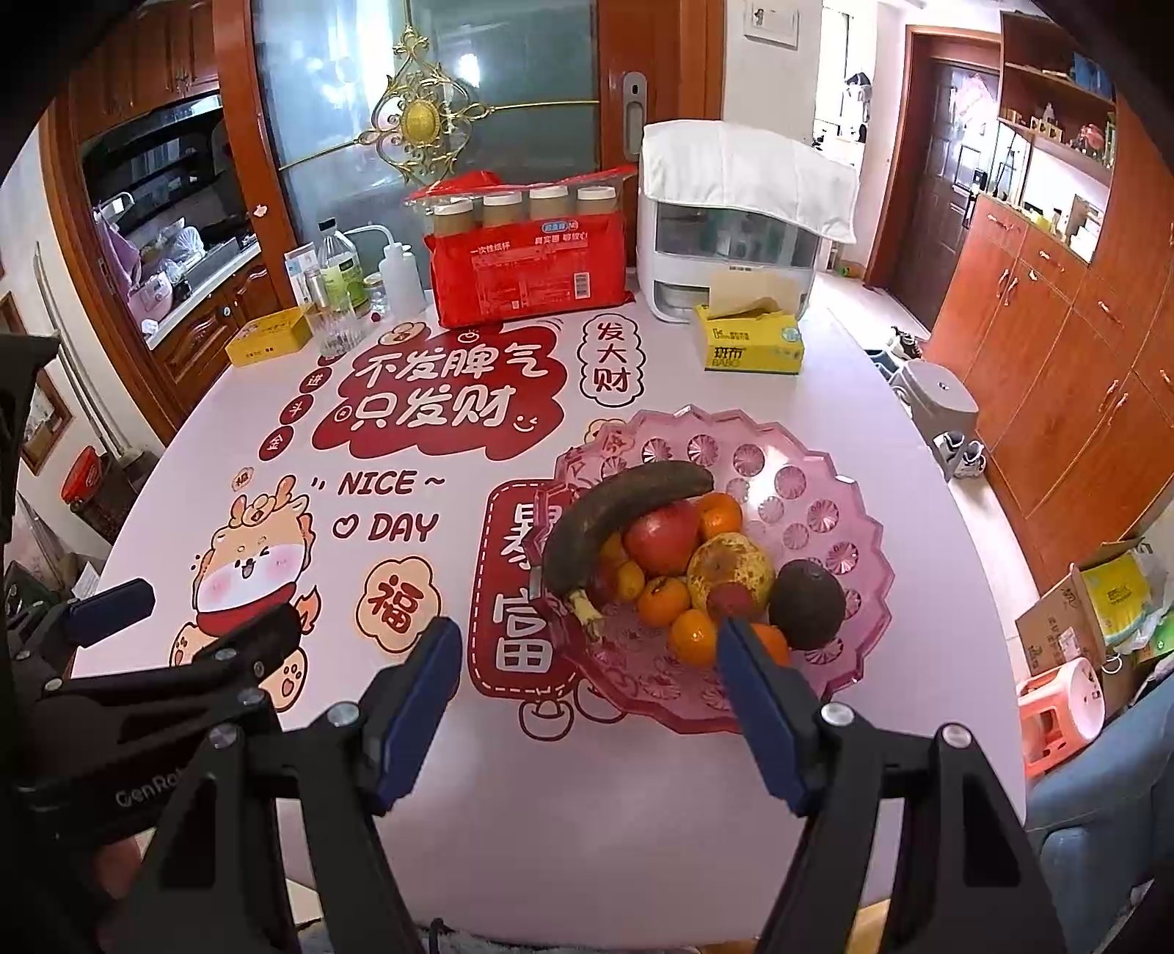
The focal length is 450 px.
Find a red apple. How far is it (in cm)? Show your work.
Location: (660, 535)
Opposite edges: (632, 558), (700, 528)
Size in pixels = sqrt((700 - 632)**2 + (558 - 528)**2) = 74 px
True size ~ 5.6 cm
Depth = focal length * true size / size in pixels = 450 * 5.6 / 74 = 34.1 cm
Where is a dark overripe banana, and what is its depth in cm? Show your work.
Location: (624, 505)
Opposite edges: (553, 597), (674, 460)
Size in pixels = sqrt((674 - 553)**2 + (597 - 460)**2) = 183 px
True size ~ 12.4 cm
Depth = focal length * true size / size in pixels = 450 * 12.4 / 183 = 30.5 cm
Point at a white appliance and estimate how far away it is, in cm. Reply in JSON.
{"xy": [734, 227], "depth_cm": 48.3}
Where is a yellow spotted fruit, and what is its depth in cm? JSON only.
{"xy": [729, 565], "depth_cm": 30.4}
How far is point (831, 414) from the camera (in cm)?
49.0
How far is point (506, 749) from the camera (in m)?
0.283
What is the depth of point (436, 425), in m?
0.490
